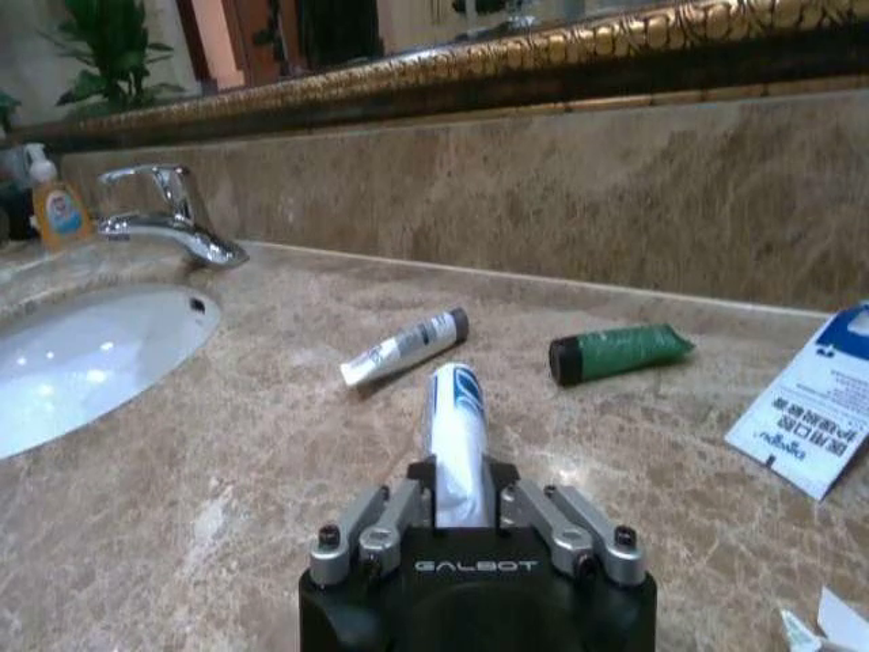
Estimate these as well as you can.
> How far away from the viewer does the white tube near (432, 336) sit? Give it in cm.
It's about 37.8 centimetres away.
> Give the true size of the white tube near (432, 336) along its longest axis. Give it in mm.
Probably 113 millimetres.
